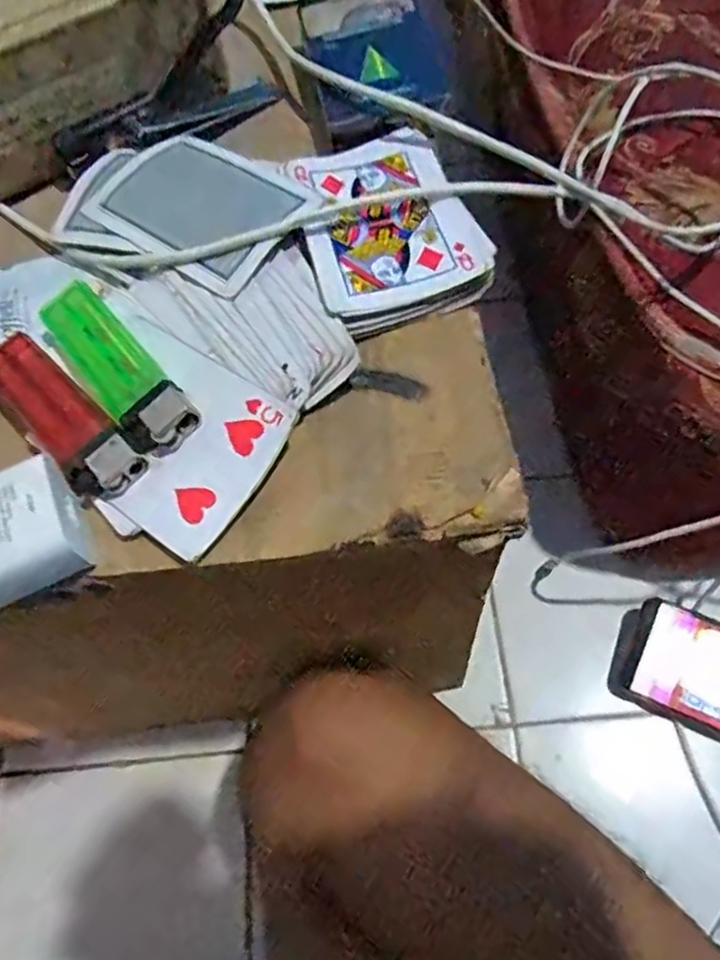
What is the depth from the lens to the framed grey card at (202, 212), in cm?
27.9
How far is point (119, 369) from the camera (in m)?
0.239
